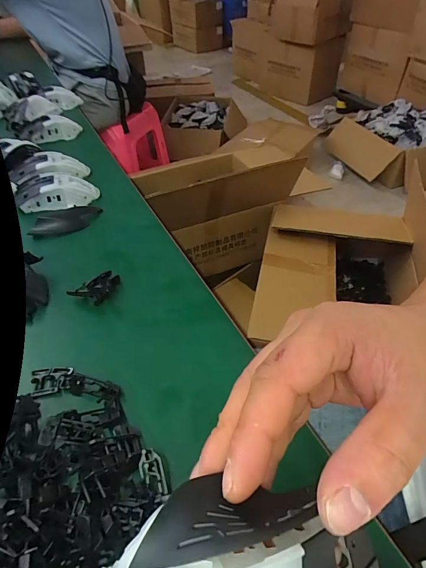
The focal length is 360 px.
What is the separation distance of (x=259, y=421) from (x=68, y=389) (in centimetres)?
21.7

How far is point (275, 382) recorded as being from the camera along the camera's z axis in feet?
0.508

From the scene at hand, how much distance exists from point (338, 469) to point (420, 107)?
210.2 centimetres

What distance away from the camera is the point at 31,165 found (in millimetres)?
526

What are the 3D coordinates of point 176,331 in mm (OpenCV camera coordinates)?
(-37, 48, 364)

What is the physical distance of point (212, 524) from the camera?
0.441ft

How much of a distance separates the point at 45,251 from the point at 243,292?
710mm

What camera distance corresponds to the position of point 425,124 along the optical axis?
1.691 m

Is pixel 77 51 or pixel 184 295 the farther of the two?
pixel 77 51

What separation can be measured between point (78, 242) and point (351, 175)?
175.8 centimetres

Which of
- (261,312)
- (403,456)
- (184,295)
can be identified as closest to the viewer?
(403,456)

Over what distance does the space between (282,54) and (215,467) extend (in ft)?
8.760

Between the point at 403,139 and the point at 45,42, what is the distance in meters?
1.536

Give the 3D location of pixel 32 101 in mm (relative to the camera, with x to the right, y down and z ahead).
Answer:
(-320, -324, 639)

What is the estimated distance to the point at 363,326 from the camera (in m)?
0.169

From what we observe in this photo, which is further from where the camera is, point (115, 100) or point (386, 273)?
point (115, 100)

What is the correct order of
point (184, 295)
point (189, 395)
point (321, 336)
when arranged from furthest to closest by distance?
point (184, 295) → point (189, 395) → point (321, 336)

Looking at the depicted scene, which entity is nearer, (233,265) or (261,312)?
(261,312)

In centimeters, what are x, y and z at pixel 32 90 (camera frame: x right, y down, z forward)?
(-40.1, -42.8, 79.8)

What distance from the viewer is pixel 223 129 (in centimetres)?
182.0

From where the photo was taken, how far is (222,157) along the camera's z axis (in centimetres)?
124.2

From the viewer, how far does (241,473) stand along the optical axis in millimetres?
142

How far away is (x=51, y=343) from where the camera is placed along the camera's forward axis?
13.54 inches
